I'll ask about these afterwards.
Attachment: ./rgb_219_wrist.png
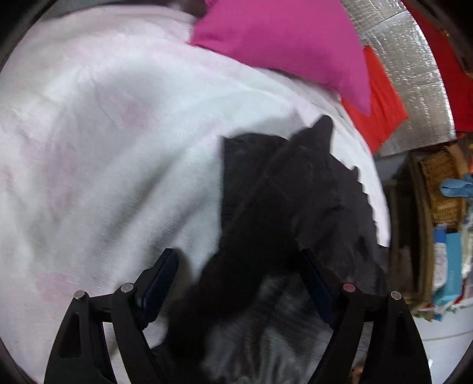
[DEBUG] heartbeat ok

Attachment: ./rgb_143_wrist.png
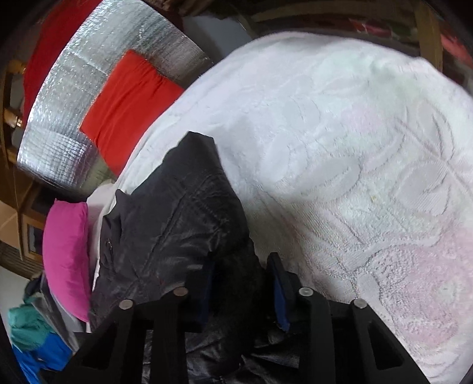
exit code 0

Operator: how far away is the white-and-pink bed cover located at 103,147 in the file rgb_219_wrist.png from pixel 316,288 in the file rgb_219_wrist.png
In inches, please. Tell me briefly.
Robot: Roughly 6.5 inches in a straight line.
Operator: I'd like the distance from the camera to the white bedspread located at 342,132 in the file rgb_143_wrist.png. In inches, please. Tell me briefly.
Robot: About 4.7 inches.
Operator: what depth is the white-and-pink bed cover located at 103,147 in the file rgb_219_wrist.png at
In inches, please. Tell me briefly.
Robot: 4.0 inches from the camera.
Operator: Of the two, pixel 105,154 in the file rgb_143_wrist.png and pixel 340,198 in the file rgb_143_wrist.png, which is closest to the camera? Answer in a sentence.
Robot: It looks like pixel 340,198 in the file rgb_143_wrist.png is nearer.
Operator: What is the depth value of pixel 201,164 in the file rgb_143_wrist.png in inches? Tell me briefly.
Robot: Roughly 5.1 inches.
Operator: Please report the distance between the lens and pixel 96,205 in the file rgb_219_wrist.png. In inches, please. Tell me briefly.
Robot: 3.7 inches.
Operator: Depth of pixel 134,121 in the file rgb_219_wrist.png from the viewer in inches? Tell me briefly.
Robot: Approximately 4.6 inches.
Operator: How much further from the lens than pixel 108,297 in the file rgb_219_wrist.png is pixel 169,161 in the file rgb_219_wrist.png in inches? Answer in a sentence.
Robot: Pixel 169,161 in the file rgb_219_wrist.png sits 2.7 inches further back.
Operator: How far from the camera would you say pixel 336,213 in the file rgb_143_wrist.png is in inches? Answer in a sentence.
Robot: That's 4.0 inches.
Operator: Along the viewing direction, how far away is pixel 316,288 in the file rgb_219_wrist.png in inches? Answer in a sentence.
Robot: Its depth is about 3.2 inches.
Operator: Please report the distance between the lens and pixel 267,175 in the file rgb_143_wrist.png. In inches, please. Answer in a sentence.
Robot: Its depth is about 5.8 inches.
